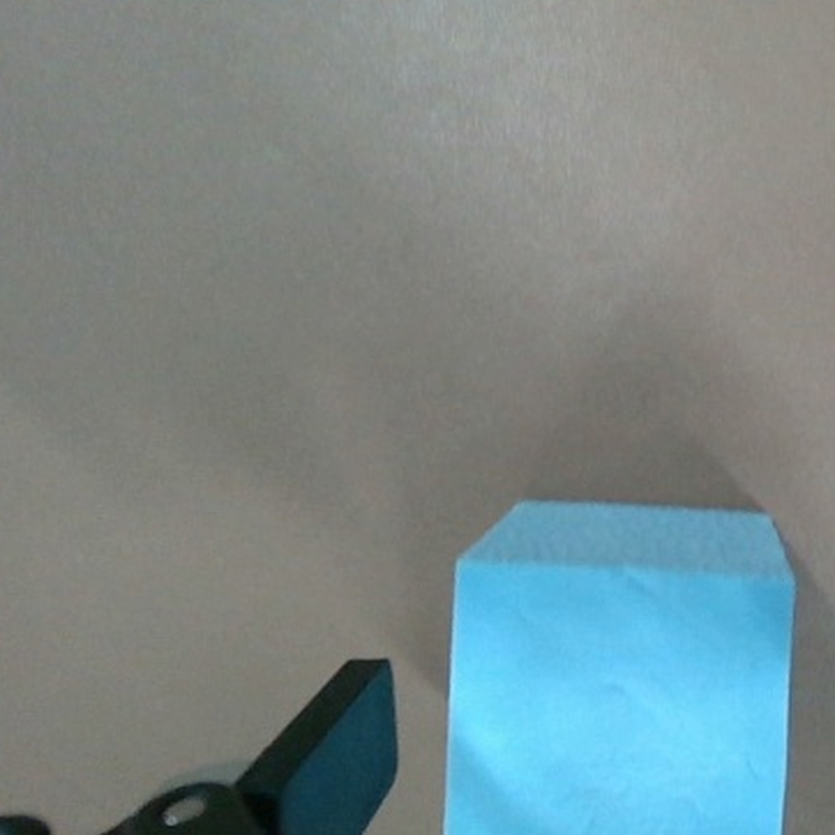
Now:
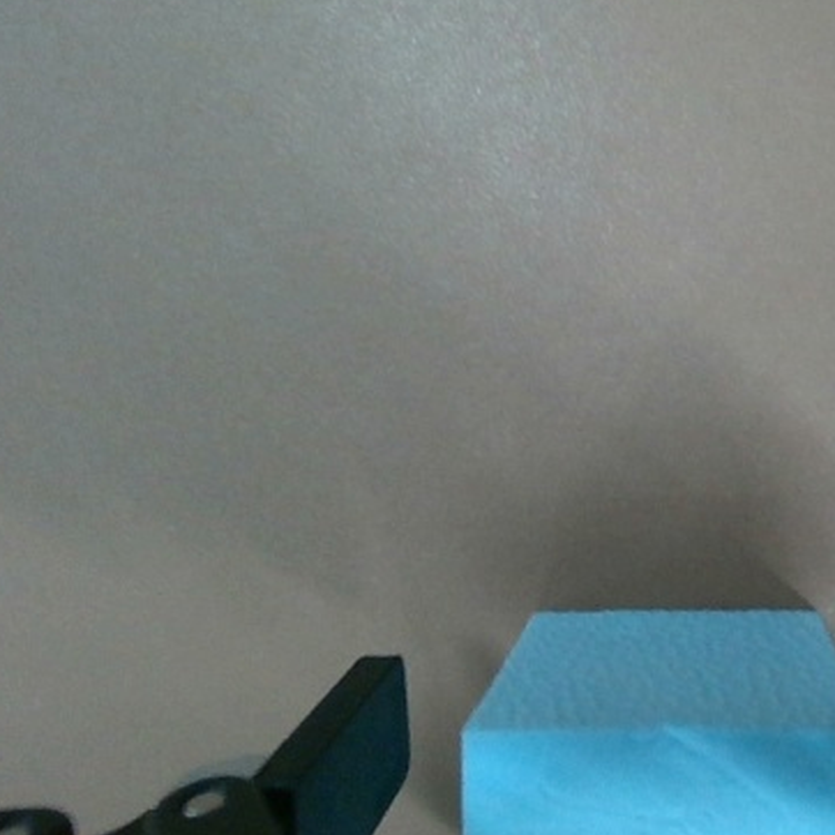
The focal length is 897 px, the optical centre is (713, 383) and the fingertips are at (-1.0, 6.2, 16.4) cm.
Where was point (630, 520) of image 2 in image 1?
[608, 424]
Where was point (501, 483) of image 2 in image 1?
[495, 389]
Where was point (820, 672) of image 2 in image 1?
[761, 547]
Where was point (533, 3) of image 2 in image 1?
out of view
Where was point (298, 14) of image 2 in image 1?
out of view
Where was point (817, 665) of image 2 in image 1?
[760, 544]
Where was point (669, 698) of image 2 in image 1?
[631, 552]
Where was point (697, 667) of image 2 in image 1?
[657, 538]
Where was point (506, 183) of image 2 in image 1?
[516, 123]
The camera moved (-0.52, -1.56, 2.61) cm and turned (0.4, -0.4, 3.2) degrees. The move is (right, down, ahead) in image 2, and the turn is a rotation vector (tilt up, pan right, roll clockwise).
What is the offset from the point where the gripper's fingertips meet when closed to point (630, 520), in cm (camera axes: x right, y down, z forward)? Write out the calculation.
In image 1: (608, 424)
Lens distortion: small
Corrected for the turn = (608, 424) rotated by (-0.4, 0.4, -3.2) degrees = (617, 436)
Parallax in y = 436 - 520 = -84 px
Pixels from centre = 436 - 383 = 53 px
Depth = (focal length · move down - pixels from centre · move ahead) / parallax = (897 · (-1.56) - 53 · 2.61) / (-84) = (-1399.32 - 138.33) / (-84) = -1537.65 / (-84) = 18.3 cm
Right of the camera = (x - centre x) · depth / focal length = (630 - 713) · 18.3 / 897 = -1.7 cm
Down from the camera = (y - centre y) · depth / focal length = (520 - 383) · 18.3 / 897 = 2.8 cm
Offset = (right, down, depth) - fingertips = (-1.7, 2.8, 18.3) - (-1.0, 6.2, 16.4) = (-0.7, -3.4, 1.9) cm
Between the fingers? no
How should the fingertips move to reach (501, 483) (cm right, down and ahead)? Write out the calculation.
In image 1: (495, 389)
Lens distortion: small
Corrected for the turn = (495, 389) rotated by (-0.4, 0.4, -3.2) degrees = (502, 407)
Parallax in y = 407 - 483 = -76 px
Pixels from centre = 407 - 383 = 24 px
Depth = (focal length · move down - pixels from centre · move ahead) / parallax = (897 · (-1.56) - 24 · 2.61) / (-76) = (-1399.32 - 62.64) / (-76) = -1461.96 / (-76) = 19.2 cm
Right of the camera = (x - centre x) · depth / focal length = (501 - 713) · 19.2 / 897 = -4.5 cm
Down from the camera = (y - centre y) · depth / focal length = (483 - 383) · 19.2 / 897 = 2.1 cm
Offset = (right, down, depth) - fingertips = (-4.5, 2.1, 19.2) - (-1.0, 6.2, 16.4) = (-3.5, -4.1, 2.8) cm
Between the fingers? no
